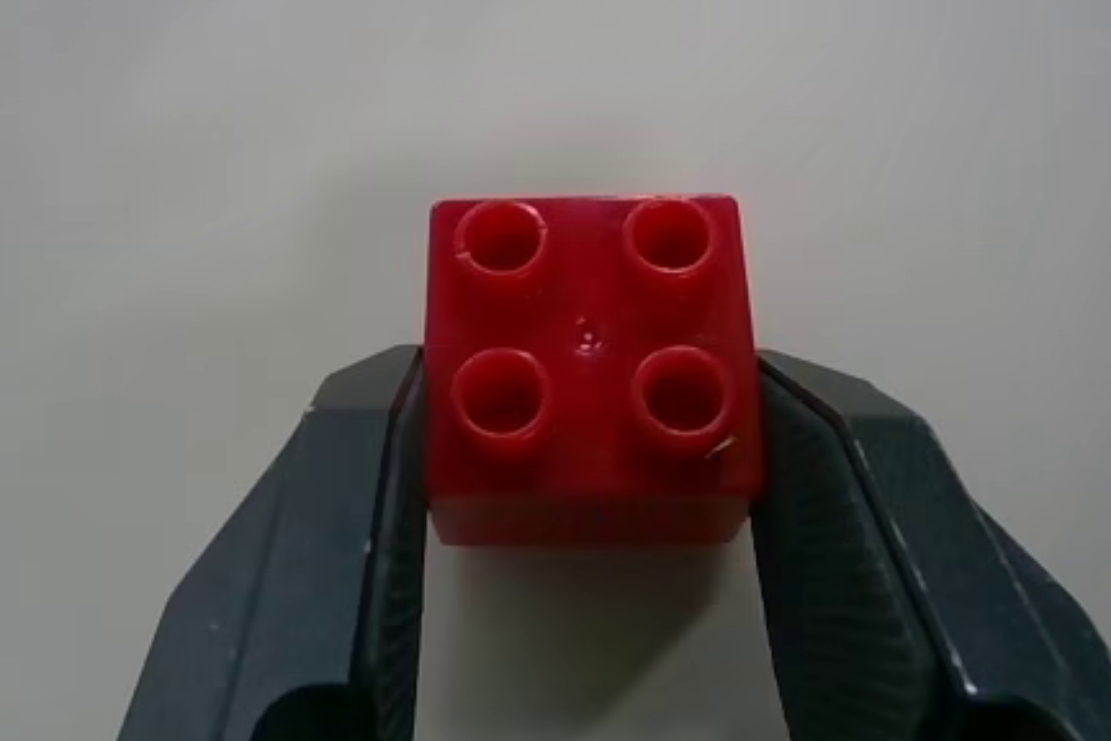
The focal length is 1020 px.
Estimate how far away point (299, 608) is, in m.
0.064
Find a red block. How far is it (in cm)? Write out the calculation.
Pixel: (590, 369)
Opposite edges: (594, 196), (594, 546)
Span in pixels = 546 − 196 = 350 px
Real span ≈ 3.3 cm
Distance = focal length × real span / span in pixels = 1020 × 3.3 / 350 = 9.6 cm
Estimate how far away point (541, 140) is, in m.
0.120
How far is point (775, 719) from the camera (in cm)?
9.2
